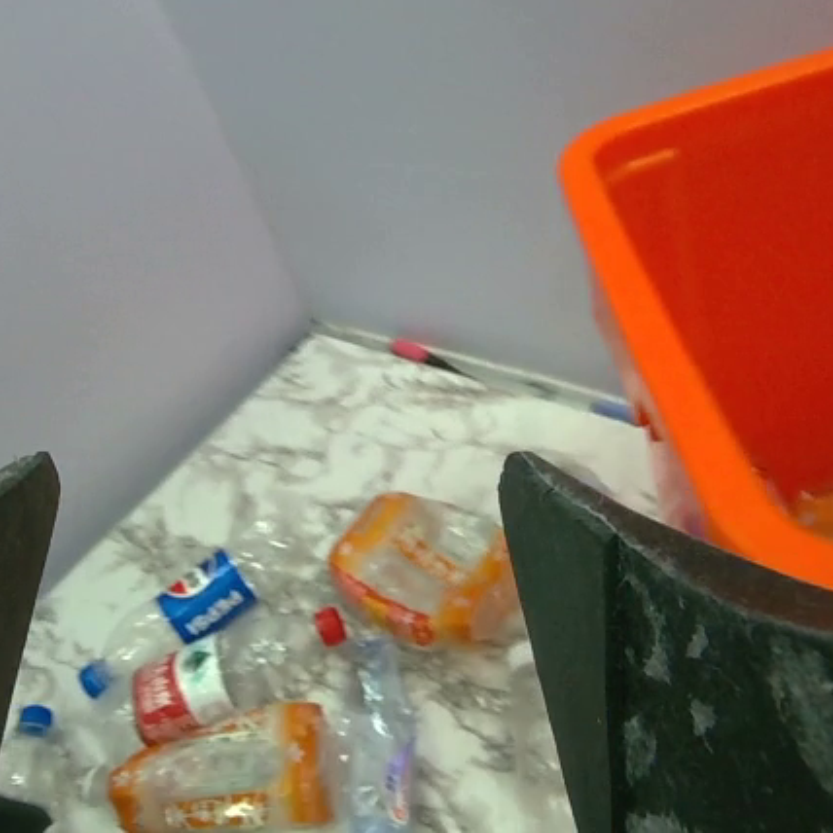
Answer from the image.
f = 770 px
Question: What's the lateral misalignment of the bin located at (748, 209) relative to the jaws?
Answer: 0.248 meters right.

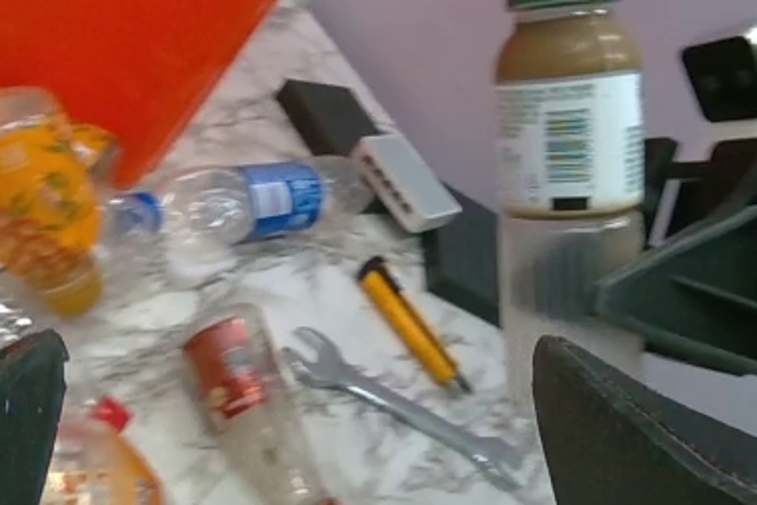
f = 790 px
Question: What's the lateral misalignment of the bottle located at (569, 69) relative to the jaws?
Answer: 0.090 meters right.

